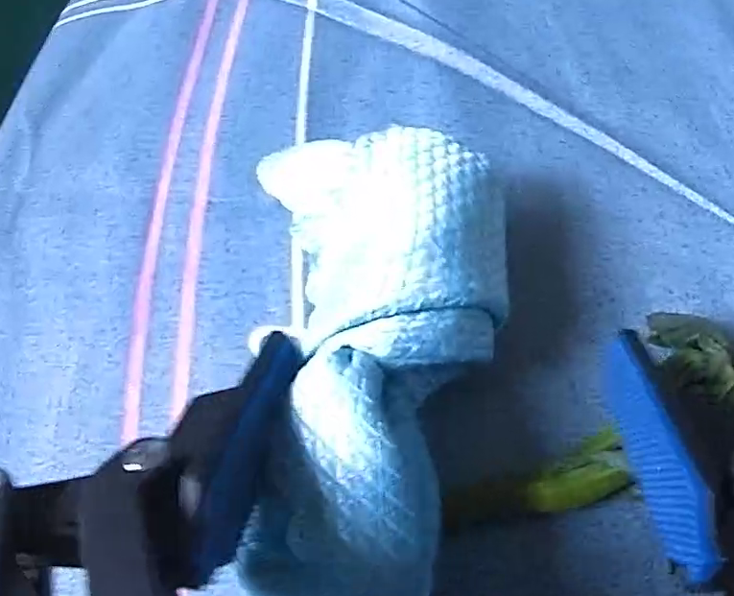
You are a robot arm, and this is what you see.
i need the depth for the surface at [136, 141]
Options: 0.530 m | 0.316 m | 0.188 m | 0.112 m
0.188 m

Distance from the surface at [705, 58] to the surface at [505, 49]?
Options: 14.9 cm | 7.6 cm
7.6 cm

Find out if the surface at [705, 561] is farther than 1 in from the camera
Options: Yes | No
Yes

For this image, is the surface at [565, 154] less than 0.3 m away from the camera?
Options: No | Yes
Yes

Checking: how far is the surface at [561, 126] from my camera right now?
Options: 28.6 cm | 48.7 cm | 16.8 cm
16.8 cm

